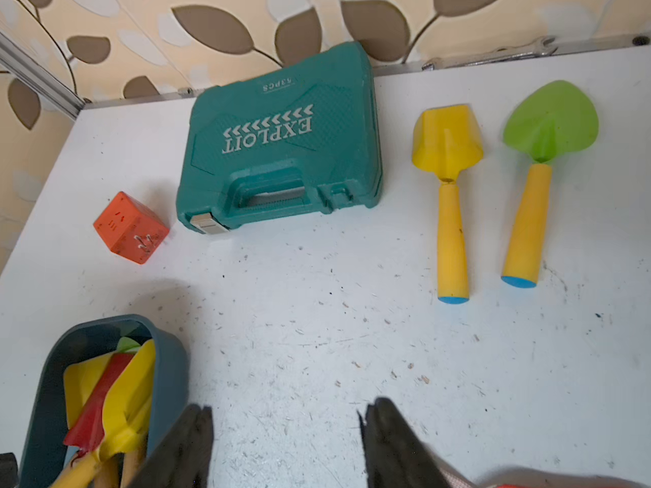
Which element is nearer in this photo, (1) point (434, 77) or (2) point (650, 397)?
(2) point (650, 397)

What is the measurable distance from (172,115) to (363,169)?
37.6 centimetres

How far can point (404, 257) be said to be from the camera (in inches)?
13.93

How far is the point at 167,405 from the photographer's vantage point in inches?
12.29

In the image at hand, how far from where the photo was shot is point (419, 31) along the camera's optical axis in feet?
1.365

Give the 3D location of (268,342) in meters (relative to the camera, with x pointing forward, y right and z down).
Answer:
(0.360, -0.062, 0.096)

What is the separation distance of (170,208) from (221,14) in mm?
253

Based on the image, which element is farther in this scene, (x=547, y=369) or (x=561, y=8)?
(x=561, y=8)

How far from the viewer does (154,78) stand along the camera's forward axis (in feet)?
1.812

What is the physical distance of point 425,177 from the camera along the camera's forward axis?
0.378m

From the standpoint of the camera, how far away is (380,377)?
0.323 m

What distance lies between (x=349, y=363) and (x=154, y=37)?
504 mm

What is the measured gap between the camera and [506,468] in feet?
0.925

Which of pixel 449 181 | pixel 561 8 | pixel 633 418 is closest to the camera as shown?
pixel 633 418

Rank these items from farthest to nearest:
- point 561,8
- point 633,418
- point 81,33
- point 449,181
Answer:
point 81,33 → point 561,8 → point 449,181 → point 633,418

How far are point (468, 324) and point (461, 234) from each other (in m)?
0.073

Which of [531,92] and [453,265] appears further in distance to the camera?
[531,92]

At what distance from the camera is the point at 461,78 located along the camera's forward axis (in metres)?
0.407

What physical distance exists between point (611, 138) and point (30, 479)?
647 millimetres

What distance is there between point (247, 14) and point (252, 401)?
1.425ft

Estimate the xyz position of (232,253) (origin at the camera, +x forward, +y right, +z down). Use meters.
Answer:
(0.408, -0.115, 0.011)

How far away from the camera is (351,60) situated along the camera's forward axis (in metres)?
0.385

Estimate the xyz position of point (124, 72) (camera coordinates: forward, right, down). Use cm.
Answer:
(54.6, -35.4, -28.2)
